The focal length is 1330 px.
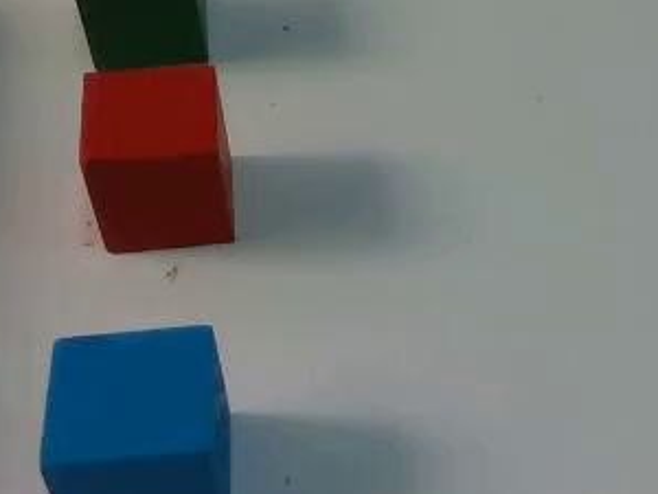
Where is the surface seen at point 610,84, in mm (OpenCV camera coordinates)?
(124, -72, 581)

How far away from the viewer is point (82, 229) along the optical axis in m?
0.54

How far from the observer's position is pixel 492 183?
54.3 centimetres

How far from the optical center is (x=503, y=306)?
49.8cm

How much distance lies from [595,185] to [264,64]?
0.16m

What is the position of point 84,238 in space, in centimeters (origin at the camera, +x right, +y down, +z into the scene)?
(-9.5, -0.3, 53.7)

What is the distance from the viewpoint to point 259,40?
24.19 inches

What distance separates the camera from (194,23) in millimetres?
584

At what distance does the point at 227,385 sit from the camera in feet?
1.58

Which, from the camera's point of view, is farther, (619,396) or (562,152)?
(562,152)

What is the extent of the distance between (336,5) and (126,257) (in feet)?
0.57

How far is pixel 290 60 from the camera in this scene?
605 mm

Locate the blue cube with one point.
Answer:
[137,438]

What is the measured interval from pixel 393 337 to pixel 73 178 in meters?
0.16

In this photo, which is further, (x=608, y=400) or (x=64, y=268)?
(x=64, y=268)

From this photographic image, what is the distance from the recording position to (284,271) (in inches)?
20.42

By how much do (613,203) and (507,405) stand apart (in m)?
0.11

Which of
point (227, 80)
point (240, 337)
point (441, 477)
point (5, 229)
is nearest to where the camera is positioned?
point (441, 477)
